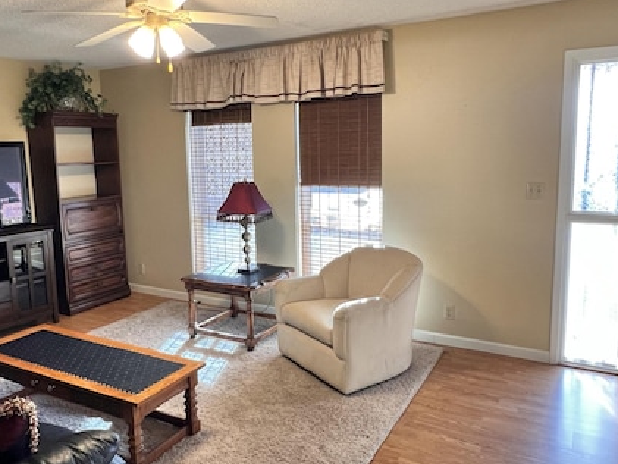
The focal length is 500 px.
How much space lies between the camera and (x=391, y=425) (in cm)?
283

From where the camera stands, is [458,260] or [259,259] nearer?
[458,260]

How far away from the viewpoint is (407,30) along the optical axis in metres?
3.76

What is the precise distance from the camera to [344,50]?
3875mm

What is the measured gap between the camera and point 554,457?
2578 millimetres

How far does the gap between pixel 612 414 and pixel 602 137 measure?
1.68 meters

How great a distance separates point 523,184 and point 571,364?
128 centimetres

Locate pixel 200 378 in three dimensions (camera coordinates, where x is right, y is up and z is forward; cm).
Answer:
(-74, -99, 336)

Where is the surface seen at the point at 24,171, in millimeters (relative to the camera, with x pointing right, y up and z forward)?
(-2566, 548, 4281)

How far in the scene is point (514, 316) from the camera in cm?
373

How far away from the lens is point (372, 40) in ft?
12.4

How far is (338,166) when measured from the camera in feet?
13.7

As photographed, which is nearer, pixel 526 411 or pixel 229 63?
pixel 526 411

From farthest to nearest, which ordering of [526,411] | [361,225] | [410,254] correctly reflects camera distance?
[361,225] → [410,254] → [526,411]

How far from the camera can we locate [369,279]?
12.0 ft

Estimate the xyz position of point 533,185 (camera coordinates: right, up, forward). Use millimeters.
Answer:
(1523, 320, 3554)

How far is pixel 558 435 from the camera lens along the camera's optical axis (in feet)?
9.09

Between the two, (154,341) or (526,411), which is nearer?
(526,411)

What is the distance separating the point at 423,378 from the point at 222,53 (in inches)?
125

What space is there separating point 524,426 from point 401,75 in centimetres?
248

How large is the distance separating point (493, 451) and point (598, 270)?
1.57 metres

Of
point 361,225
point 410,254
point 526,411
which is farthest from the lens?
point 361,225

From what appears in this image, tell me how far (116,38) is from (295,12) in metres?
1.47
